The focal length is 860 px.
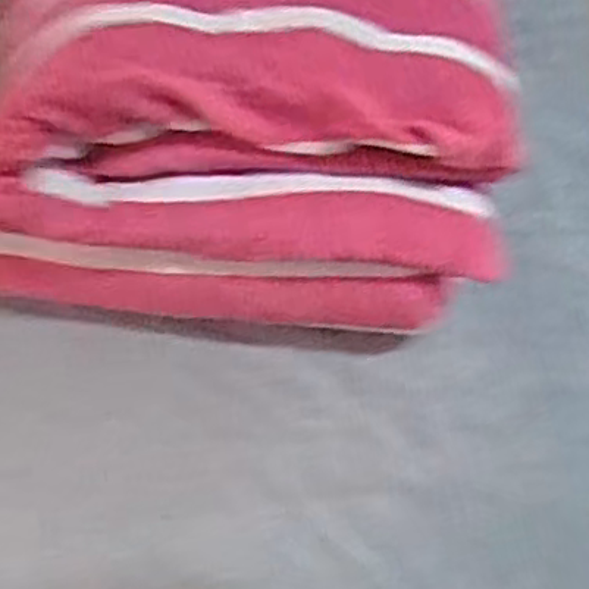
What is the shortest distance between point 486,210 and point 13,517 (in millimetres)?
655

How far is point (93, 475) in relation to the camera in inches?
40.68

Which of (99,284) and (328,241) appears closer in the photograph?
(328,241)

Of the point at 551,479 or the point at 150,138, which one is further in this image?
the point at 551,479

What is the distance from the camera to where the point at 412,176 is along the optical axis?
94.8 centimetres

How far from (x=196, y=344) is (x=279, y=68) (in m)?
0.385

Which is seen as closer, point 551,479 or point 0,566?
point 0,566

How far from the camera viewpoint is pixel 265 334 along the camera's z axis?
3.616 ft

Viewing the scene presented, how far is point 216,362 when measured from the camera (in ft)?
3.684

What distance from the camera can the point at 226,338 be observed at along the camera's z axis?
1.122m

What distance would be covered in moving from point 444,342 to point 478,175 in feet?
0.799

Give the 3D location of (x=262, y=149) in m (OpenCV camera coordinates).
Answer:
(-0.035, -0.155, 0.935)

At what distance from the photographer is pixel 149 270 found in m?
1.040

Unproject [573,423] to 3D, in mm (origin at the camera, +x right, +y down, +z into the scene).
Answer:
(355, 165, 1090)

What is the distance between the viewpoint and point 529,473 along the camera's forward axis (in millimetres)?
1069

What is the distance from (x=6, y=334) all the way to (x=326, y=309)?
430 mm

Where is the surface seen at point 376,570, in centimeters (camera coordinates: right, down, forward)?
(9.8, 33.0, 100.3)

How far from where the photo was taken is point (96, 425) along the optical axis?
1079mm

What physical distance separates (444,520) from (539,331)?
276 millimetres

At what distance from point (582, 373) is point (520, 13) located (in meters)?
0.611

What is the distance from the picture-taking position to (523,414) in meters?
1.097
